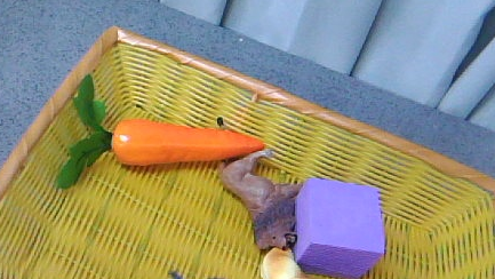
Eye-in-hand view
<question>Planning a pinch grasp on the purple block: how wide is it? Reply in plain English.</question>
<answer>0.067 m</answer>
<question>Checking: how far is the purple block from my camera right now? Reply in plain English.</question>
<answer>I'd estimate 0.438 m.</answer>
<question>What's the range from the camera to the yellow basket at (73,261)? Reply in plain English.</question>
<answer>Maybe 0.437 m.</answer>
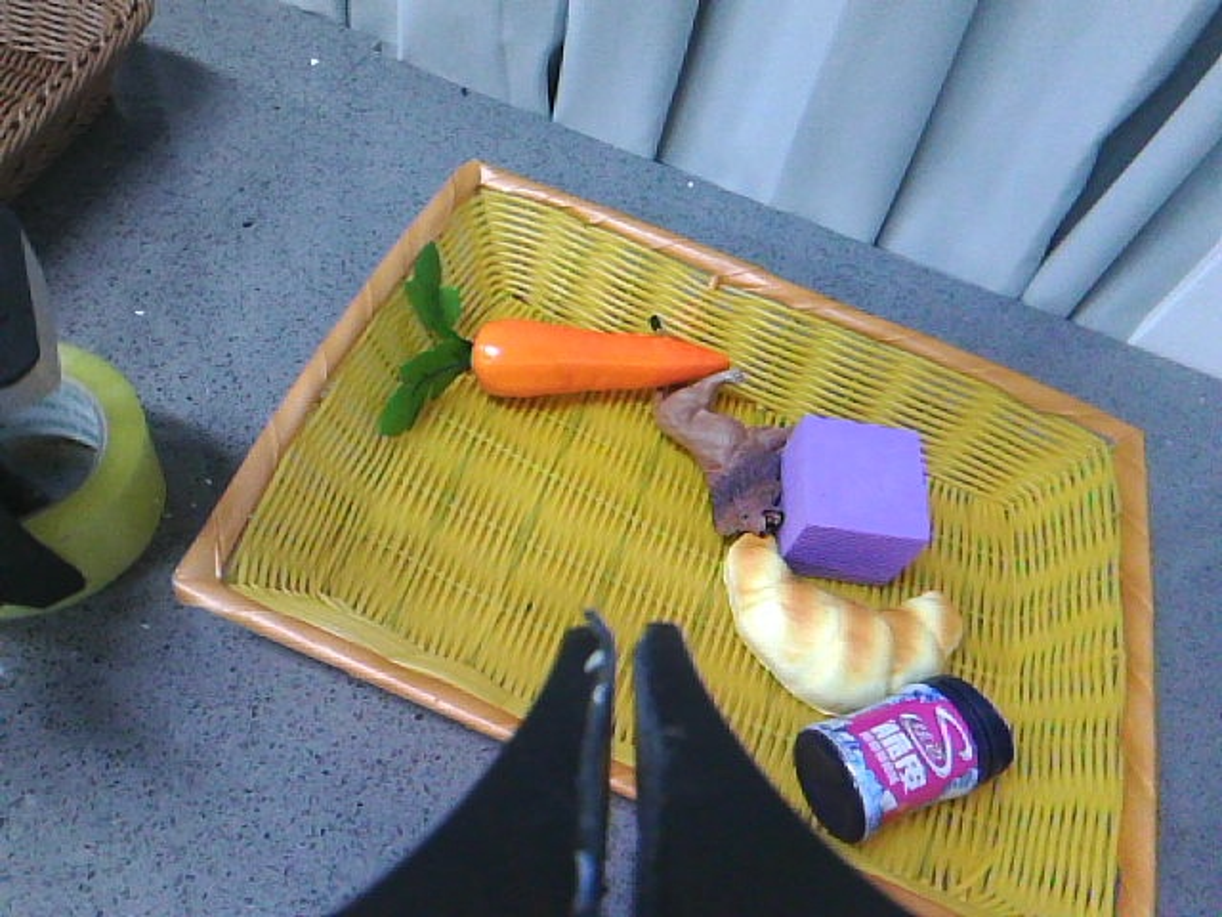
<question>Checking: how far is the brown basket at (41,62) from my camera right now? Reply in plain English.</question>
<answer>I'd estimate 0.564 m.</answer>
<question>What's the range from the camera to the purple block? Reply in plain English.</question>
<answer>Maybe 0.440 m.</answer>
